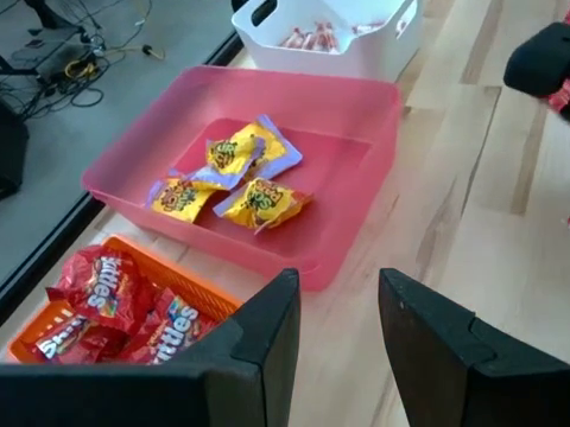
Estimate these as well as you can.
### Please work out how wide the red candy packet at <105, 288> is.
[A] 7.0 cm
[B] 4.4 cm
A

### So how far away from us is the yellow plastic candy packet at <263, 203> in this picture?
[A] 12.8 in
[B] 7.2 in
A

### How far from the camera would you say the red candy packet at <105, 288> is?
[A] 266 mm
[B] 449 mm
A

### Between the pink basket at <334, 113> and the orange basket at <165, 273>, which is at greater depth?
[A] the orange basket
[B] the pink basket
B

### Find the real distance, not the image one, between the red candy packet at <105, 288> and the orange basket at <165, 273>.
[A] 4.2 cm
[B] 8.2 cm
A

